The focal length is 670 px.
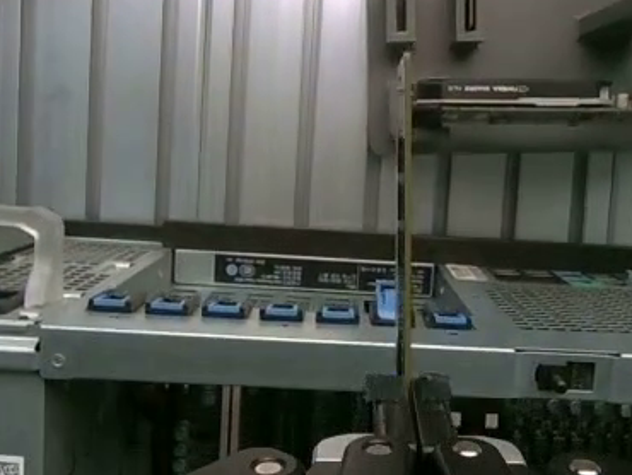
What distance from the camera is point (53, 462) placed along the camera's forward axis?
246 mm

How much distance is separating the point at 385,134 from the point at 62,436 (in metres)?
0.218

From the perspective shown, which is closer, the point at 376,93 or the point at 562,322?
the point at 562,322

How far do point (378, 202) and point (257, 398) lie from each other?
0.128m

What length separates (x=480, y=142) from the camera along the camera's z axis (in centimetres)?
37.0

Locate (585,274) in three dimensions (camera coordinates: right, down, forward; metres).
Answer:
(0.148, 0.020, 0.364)

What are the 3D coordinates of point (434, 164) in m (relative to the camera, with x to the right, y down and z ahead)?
(0.068, -0.041, 0.379)

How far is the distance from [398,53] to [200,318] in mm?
196

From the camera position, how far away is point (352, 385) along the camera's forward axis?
0.732 ft

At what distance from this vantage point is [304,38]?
0.371m

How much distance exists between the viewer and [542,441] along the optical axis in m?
0.375

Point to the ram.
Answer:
[403,214]

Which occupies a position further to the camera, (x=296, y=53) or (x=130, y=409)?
(x=296, y=53)

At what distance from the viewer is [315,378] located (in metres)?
0.223

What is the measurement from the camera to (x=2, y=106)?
15.09 inches

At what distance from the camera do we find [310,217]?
1.260ft

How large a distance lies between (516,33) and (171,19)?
19.2 centimetres
